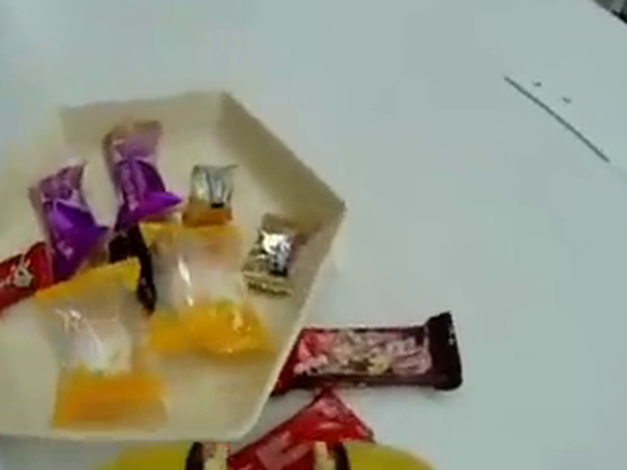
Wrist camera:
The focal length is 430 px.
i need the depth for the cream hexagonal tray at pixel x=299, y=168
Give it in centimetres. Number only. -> 21.6
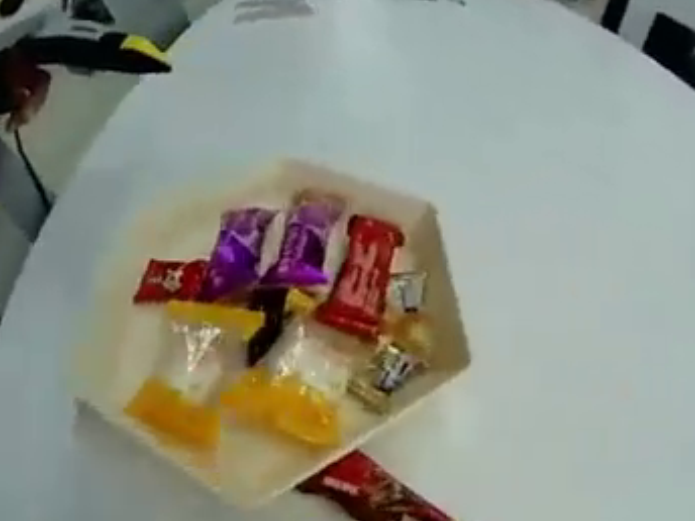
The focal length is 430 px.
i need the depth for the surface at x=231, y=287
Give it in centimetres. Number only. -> 22.5
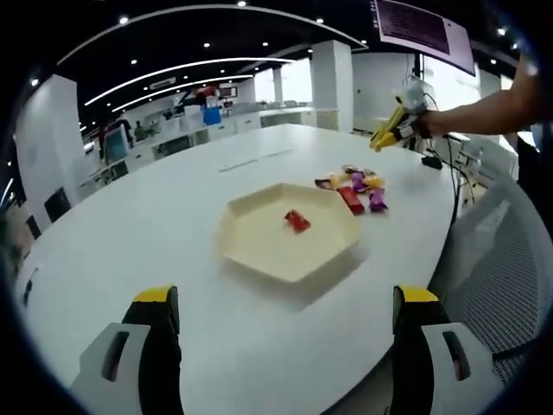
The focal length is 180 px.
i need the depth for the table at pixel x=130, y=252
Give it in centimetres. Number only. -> 25.5
